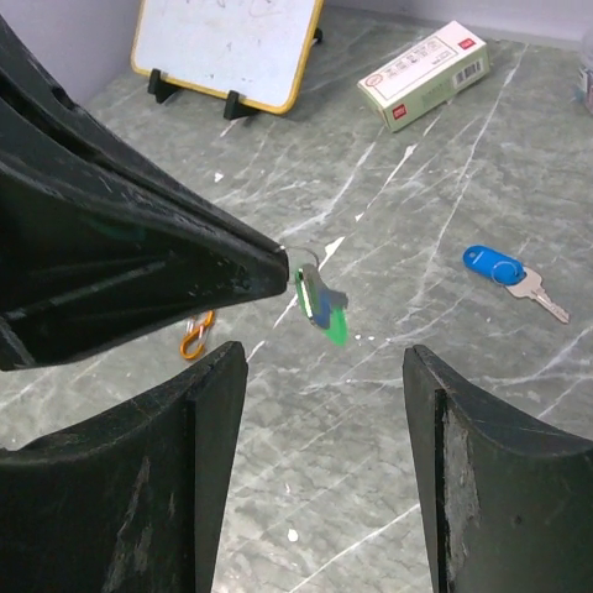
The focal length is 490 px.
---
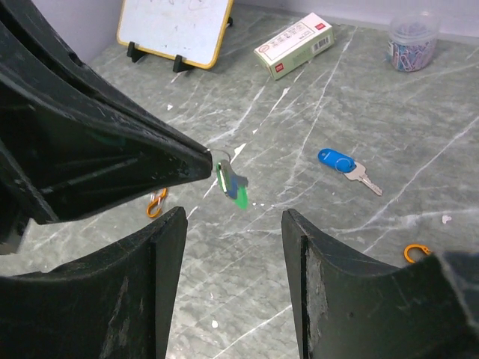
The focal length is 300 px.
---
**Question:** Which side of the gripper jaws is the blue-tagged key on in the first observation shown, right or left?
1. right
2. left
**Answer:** 1.

